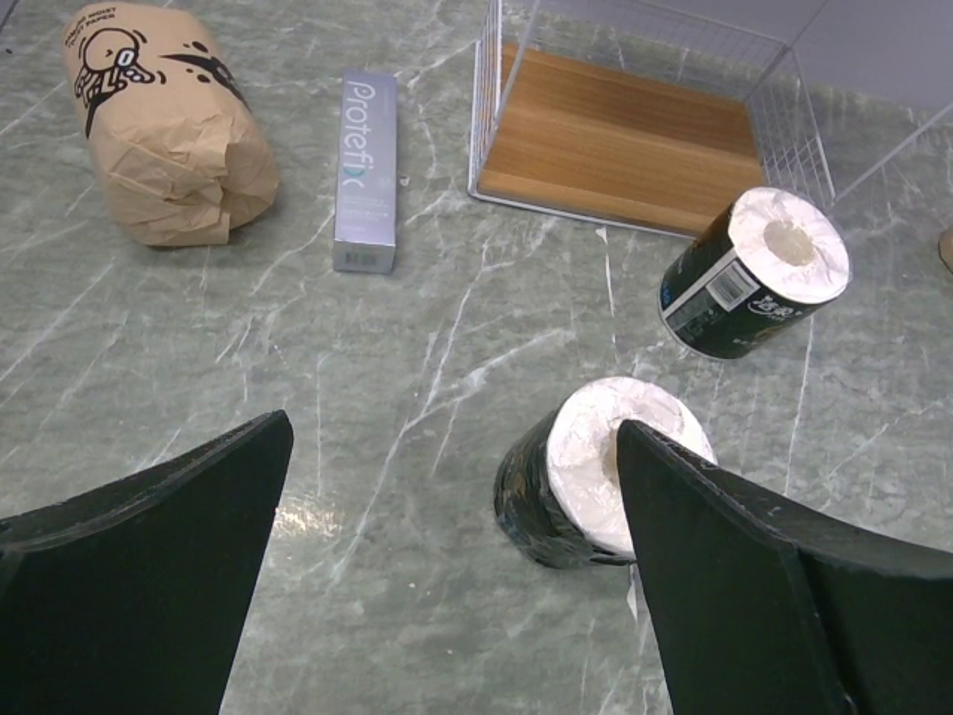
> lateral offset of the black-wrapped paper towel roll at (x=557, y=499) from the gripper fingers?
4.8 centimetres to the right to line up with the black-wrapped paper towel roll at (x=557, y=499).
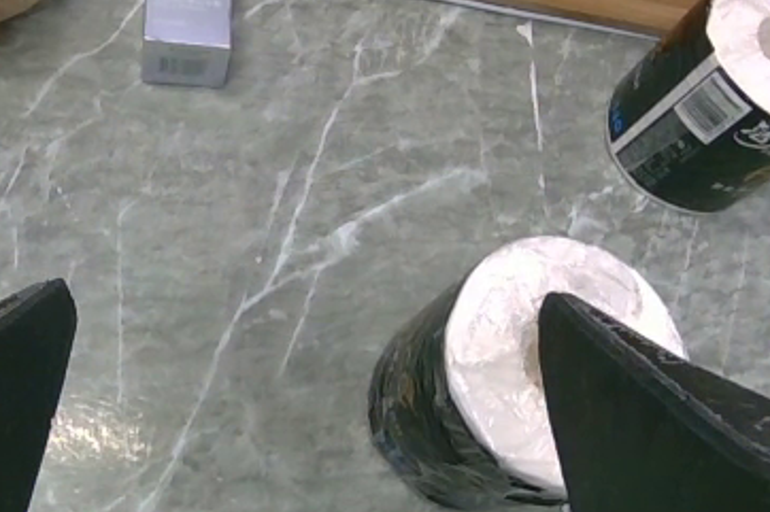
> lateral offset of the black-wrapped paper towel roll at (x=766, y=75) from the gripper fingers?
21.2 centimetres to the right to line up with the black-wrapped paper towel roll at (x=766, y=75).
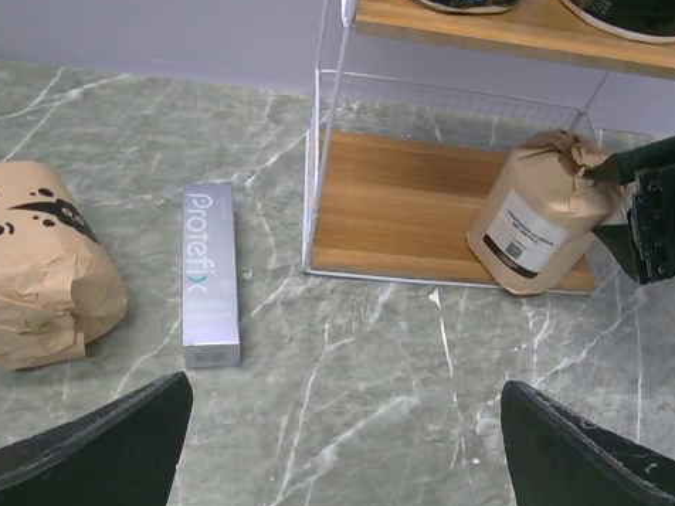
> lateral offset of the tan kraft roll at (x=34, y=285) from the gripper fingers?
20.5 centimetres to the left to line up with the tan kraft roll at (x=34, y=285).
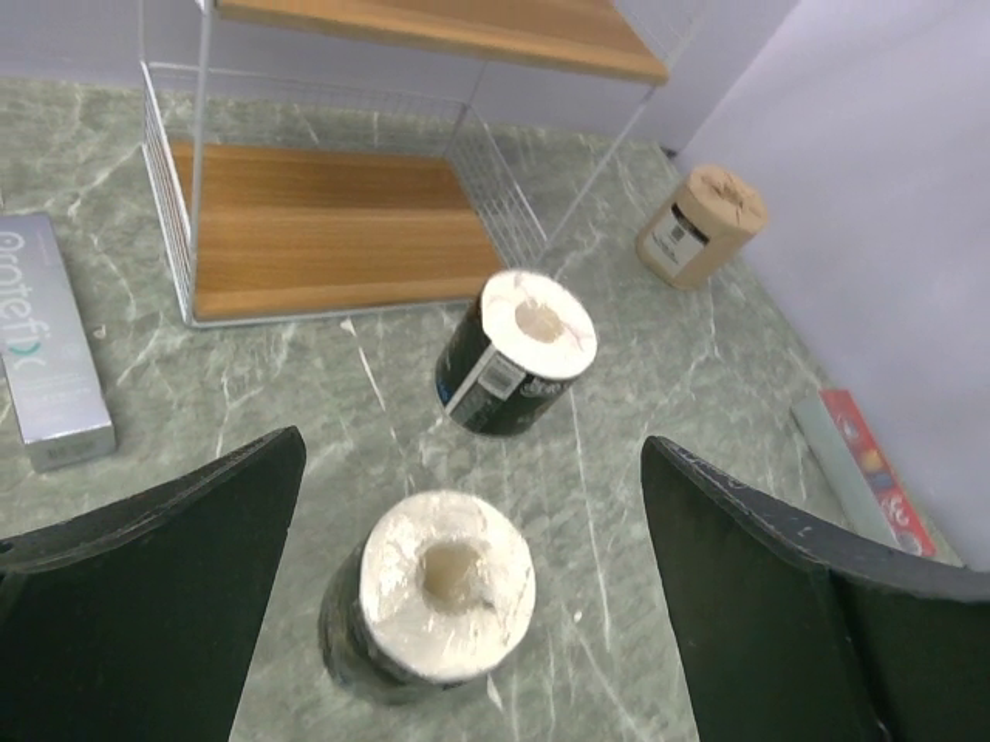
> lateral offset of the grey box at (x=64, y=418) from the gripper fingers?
24.0 centimetres to the left to line up with the grey box at (x=64, y=418).
